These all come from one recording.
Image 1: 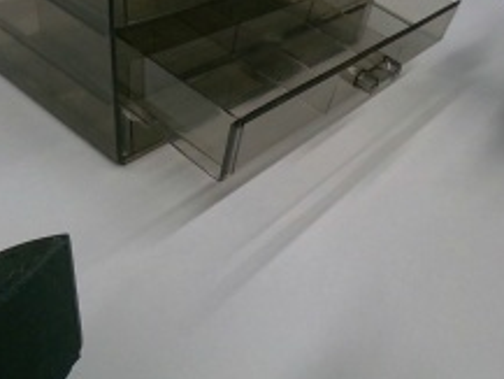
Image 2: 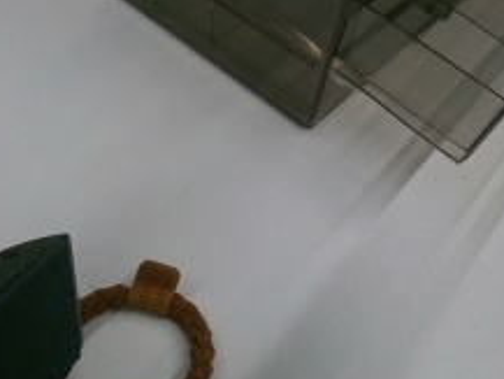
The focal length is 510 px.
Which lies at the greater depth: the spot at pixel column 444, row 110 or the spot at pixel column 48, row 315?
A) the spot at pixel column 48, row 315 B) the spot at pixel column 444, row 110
B
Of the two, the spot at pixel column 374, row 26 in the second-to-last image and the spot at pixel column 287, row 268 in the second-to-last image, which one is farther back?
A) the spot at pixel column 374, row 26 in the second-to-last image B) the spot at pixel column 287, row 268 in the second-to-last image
A
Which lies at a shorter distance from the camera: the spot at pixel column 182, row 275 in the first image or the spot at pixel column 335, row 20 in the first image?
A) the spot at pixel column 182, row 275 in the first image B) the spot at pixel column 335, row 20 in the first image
A
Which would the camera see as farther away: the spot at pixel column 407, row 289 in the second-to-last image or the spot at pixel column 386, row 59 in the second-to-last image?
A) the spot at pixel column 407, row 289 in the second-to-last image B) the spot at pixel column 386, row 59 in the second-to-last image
B
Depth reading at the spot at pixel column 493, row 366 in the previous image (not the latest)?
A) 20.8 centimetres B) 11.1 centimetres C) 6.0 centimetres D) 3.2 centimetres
A
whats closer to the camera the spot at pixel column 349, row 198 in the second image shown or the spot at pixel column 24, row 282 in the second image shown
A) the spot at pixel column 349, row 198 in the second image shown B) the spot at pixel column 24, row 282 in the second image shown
B
